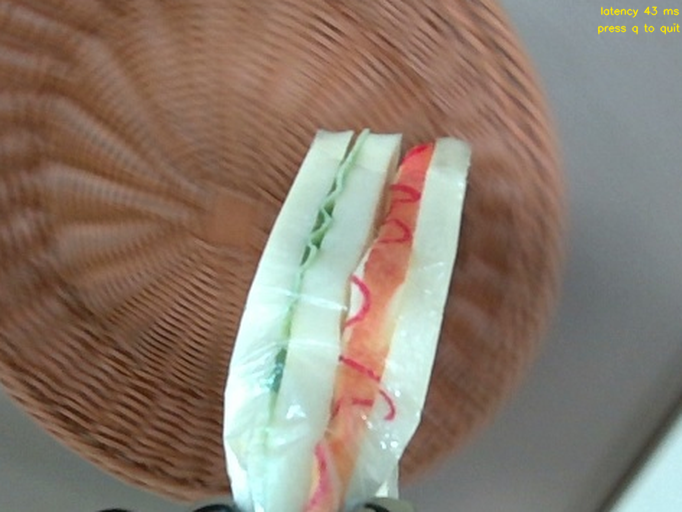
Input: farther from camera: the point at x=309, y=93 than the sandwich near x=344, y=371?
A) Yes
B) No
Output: A) Yes
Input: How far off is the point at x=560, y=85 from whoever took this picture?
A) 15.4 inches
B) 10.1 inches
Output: B) 10.1 inches
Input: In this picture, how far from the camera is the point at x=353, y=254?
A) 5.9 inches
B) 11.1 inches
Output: A) 5.9 inches
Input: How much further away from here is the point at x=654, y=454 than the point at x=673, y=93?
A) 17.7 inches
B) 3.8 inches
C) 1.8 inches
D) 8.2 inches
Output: C) 1.8 inches
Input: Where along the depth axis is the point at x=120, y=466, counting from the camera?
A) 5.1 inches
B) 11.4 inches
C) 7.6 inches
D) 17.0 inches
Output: B) 11.4 inches
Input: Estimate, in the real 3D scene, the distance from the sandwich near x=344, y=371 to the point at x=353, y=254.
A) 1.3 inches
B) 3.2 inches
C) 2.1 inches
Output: A) 1.3 inches
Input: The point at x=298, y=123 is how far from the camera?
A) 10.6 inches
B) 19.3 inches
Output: A) 10.6 inches
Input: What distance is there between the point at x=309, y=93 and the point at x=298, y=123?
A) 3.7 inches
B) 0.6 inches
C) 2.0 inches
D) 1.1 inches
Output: B) 0.6 inches
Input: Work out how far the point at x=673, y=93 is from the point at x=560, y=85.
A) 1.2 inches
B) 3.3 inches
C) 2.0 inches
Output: C) 2.0 inches
